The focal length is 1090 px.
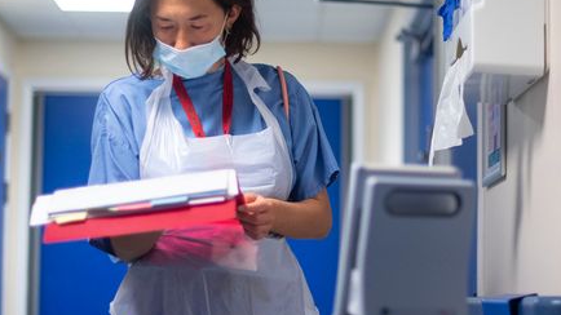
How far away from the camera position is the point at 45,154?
5606 mm

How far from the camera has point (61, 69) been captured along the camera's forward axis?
5606mm

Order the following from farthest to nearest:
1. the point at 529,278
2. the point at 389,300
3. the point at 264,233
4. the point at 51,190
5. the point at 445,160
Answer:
1. the point at 51,190
2. the point at 445,160
3. the point at 529,278
4. the point at 264,233
5. the point at 389,300

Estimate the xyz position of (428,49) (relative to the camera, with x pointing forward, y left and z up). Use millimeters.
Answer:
(4063, -554, 404)

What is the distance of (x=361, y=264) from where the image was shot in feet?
4.15

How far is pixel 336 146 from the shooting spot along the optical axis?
5.63 m

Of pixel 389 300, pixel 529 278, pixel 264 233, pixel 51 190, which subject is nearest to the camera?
pixel 389 300

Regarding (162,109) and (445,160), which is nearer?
(162,109)

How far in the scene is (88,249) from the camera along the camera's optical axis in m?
5.52

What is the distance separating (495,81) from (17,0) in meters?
3.28

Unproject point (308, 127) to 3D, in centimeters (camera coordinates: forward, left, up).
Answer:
(190, -5, 5)

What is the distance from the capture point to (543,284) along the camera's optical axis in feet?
6.68

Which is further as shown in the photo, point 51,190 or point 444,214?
point 51,190

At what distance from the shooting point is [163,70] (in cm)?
193

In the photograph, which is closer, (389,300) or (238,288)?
(389,300)

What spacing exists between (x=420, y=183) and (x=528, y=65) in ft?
2.76

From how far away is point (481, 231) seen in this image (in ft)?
8.80

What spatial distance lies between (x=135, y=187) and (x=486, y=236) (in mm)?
1286

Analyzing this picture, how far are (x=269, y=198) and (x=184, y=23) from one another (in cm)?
34

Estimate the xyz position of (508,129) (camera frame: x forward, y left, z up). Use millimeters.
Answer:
(2363, -499, 61)

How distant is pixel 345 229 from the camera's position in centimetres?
129

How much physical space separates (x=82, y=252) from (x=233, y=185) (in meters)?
4.12

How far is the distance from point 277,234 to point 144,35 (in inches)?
16.8
